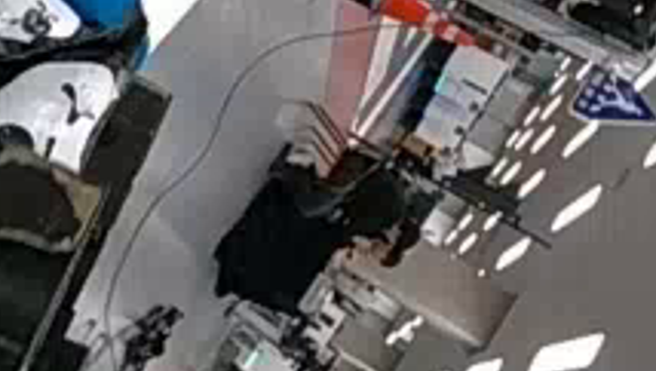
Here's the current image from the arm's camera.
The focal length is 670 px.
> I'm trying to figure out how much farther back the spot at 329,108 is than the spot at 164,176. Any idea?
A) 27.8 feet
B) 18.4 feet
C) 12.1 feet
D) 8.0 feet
D
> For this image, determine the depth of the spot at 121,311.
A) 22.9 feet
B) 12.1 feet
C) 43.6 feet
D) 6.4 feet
B
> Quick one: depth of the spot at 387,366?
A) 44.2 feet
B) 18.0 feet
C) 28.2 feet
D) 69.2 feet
C
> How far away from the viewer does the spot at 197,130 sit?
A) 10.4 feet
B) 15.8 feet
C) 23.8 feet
A
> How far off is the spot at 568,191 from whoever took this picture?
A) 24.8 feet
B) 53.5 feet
A
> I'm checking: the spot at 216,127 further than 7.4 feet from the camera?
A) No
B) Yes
B
